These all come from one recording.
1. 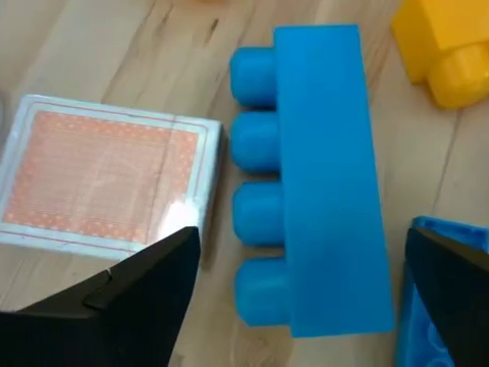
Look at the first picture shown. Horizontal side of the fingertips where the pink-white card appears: left
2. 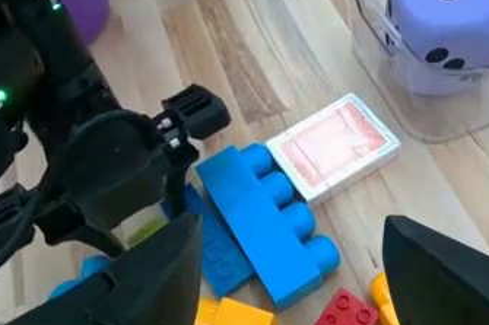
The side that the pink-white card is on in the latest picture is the right.
